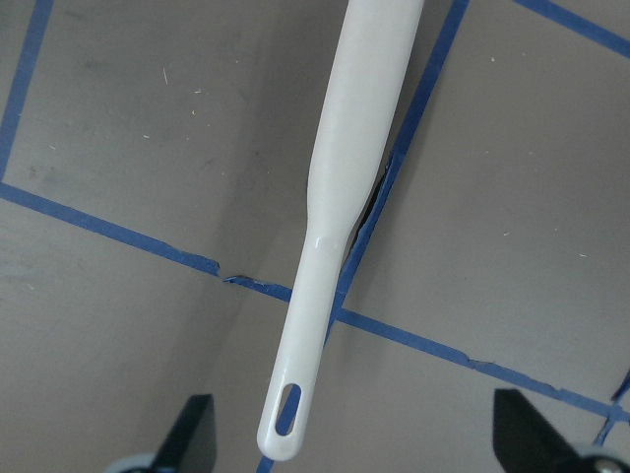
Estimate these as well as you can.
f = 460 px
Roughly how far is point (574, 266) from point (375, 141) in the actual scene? Roughly 18.6 centimeters
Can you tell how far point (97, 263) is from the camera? Roughly 30.6 centimeters
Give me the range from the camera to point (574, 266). Roughly 32.4 centimeters
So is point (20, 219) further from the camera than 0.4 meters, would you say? No
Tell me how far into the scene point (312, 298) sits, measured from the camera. Roughly 24.5 centimeters
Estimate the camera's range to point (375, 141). Roughly 24.4 centimeters
